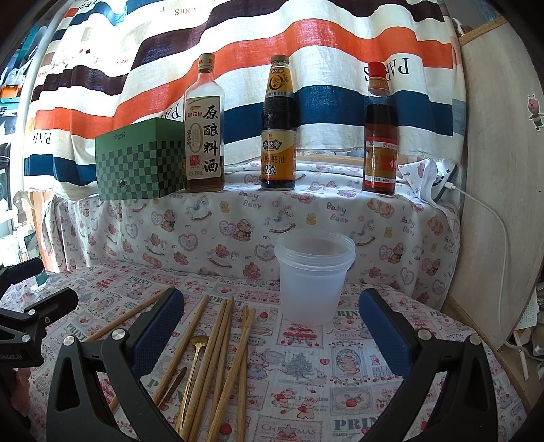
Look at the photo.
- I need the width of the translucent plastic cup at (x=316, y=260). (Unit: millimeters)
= 76
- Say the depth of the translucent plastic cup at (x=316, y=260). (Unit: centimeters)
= 20.7
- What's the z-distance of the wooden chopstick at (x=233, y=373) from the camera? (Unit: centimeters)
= 16.6
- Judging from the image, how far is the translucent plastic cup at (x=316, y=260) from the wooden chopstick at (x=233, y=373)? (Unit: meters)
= 0.143
